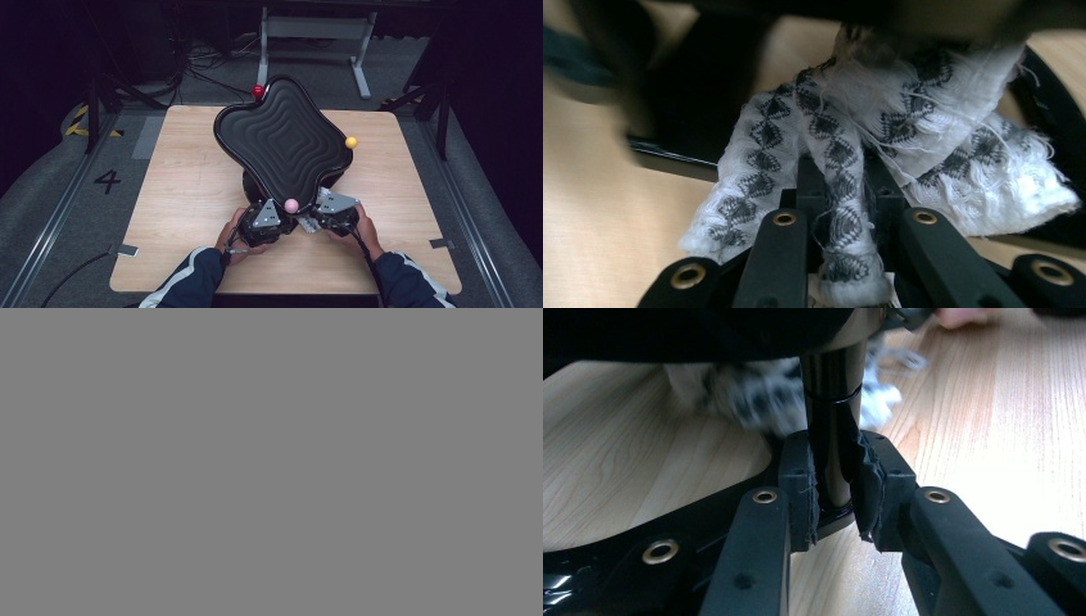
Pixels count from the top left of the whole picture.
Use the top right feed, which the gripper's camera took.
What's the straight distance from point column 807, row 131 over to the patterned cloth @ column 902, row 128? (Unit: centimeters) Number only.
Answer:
3.1
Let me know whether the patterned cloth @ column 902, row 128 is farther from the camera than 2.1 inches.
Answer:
Yes.
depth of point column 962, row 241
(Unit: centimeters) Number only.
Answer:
6.1
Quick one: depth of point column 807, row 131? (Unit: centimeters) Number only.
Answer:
9.0
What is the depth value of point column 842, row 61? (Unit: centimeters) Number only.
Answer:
9.3
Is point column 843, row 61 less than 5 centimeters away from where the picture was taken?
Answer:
No.
